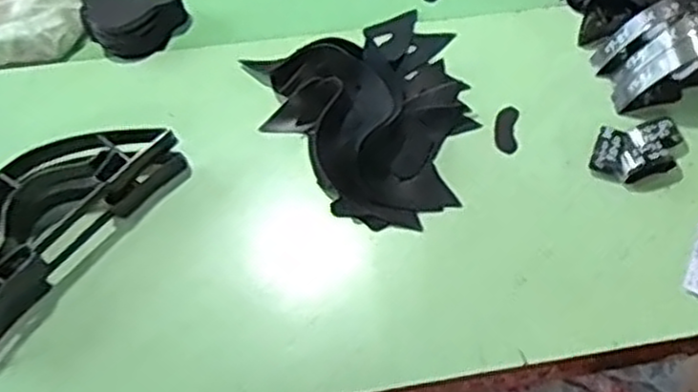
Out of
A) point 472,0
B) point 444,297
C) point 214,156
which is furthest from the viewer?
point 472,0

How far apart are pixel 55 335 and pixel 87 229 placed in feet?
0.372

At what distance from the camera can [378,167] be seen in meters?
0.934

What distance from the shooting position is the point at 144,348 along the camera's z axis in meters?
0.879

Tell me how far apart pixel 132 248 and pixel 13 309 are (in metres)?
0.120

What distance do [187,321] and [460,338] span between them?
294 millimetres

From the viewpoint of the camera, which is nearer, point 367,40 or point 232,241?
point 232,241

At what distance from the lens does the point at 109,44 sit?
105.5 cm

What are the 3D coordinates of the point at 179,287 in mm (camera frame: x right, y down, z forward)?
(-175, 96, 899)

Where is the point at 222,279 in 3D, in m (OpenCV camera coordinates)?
(-0.130, 0.090, 0.901)

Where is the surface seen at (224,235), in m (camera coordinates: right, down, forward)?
(-0.133, 0.042, 0.926)

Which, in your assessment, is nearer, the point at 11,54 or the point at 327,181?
the point at 327,181

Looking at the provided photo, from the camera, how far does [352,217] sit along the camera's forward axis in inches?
36.21

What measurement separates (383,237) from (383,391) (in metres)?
0.178

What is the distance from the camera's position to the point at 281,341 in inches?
34.26

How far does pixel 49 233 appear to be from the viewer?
913mm

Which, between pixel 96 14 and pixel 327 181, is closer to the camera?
pixel 327 181

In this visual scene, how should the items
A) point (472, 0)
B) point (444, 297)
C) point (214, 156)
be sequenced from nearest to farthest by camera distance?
point (444, 297) → point (214, 156) → point (472, 0)

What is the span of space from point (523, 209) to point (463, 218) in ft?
0.245

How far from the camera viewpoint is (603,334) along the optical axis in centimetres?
80.3

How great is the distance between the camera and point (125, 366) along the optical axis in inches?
34.49

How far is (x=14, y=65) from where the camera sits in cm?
107.4

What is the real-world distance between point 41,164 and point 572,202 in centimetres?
60.7
